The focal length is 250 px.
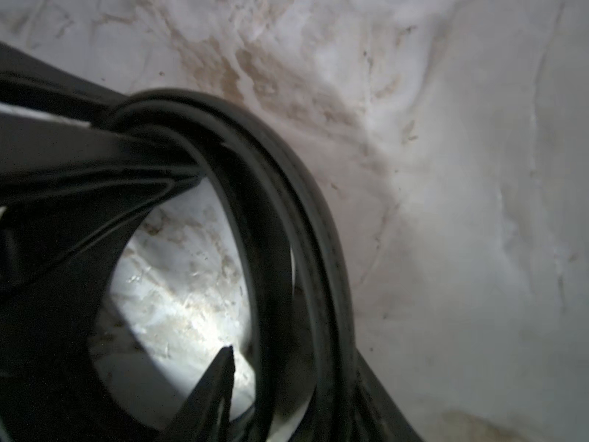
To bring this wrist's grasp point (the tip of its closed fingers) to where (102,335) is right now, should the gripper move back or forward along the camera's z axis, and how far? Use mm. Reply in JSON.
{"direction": "forward", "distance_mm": 18}

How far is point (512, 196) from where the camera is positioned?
3.55 inches

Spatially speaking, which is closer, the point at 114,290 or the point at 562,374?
the point at 562,374

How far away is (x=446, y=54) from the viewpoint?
3.61 inches

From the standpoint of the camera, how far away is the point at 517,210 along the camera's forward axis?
0.09 meters

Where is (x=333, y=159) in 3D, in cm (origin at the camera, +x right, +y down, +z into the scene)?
(1.5, -2.3, 9.8)

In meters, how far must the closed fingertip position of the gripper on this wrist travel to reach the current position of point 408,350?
0.04

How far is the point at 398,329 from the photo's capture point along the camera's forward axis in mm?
96

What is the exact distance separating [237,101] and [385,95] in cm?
5.9

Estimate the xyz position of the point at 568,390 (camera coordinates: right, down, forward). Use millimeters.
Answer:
(97, 56, 89)

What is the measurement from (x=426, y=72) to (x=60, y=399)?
7.54 inches

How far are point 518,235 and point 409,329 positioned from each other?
0.05m

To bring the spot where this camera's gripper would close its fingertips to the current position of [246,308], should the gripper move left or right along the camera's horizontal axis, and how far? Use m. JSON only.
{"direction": "left", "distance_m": 0.019}

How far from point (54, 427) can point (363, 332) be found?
128mm

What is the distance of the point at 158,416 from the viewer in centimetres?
11.0

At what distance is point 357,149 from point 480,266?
61 millimetres

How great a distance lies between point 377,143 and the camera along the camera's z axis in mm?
96

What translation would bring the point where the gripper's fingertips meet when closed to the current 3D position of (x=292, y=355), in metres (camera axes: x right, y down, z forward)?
(0.001, 0.001, 0.006)

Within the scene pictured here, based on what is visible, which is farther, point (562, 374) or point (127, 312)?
point (127, 312)

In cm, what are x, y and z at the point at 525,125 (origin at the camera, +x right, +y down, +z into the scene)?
(8.2, -3.2, 8.9)

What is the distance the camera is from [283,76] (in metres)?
0.10

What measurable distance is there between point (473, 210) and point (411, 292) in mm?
36

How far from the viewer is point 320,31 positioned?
0.320ft

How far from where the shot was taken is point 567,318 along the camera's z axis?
0.09 meters
